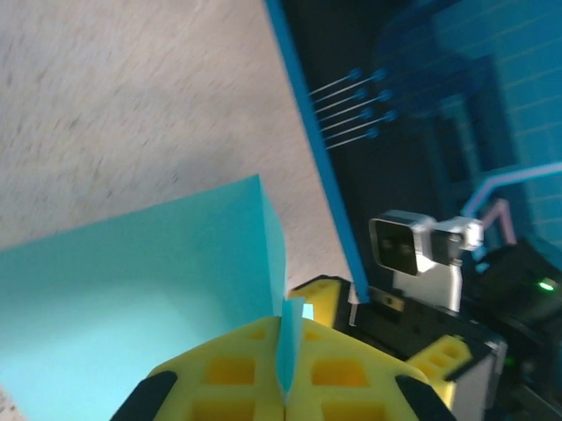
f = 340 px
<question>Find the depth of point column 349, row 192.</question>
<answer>686 millimetres.</answer>
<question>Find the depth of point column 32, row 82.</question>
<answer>250 millimetres.</answer>
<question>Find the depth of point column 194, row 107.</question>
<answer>387 millimetres.</answer>
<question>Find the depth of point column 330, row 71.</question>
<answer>643 millimetres.</answer>
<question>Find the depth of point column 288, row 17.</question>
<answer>657 millimetres.</answer>
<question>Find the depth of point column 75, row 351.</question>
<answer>221 millimetres.</answer>
